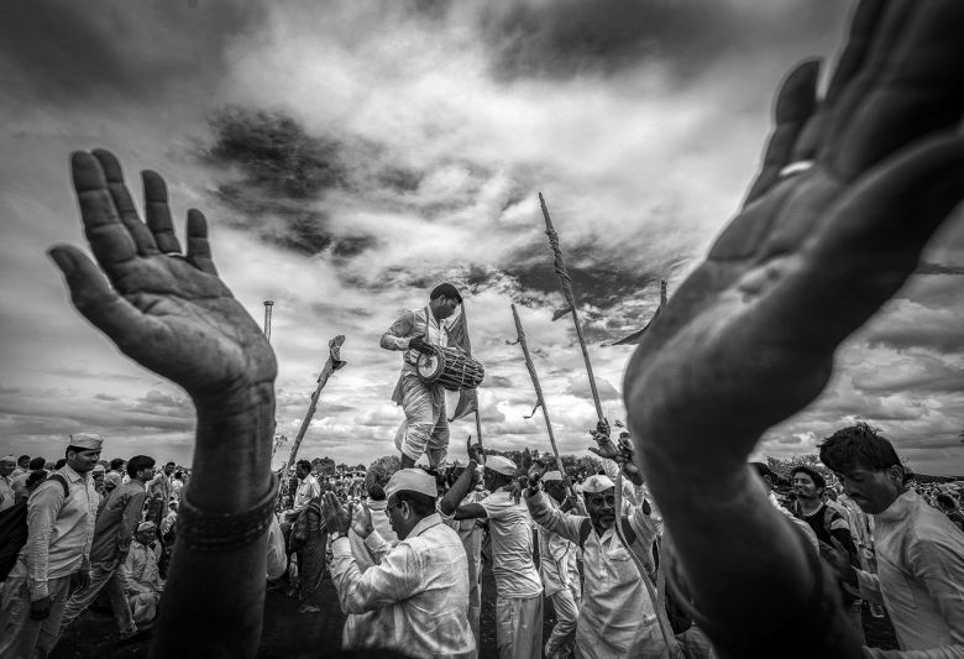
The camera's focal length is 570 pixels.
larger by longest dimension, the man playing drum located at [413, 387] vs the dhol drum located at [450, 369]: the man playing drum
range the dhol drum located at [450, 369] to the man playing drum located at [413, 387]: 0.39m
